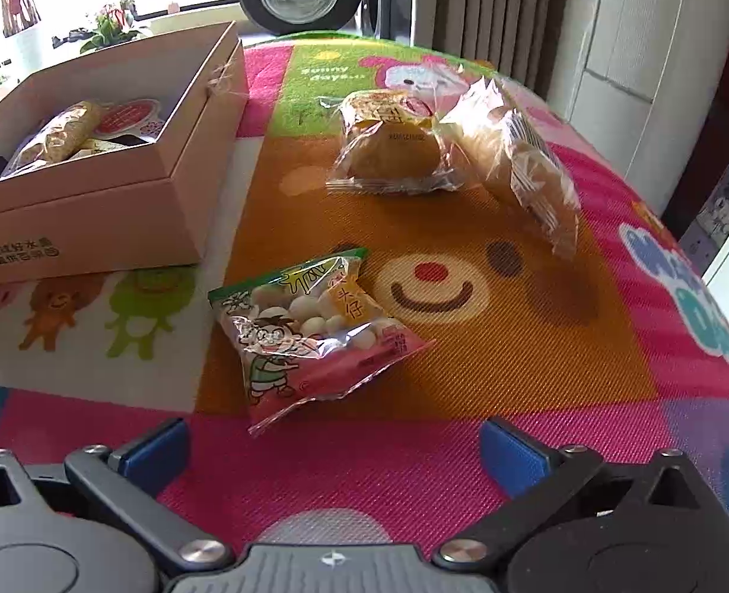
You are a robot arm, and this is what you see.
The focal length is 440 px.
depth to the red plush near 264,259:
Not in the image.
the bright cartoon-printed play mat near 505,331 distance from viewpoint:
7 in.
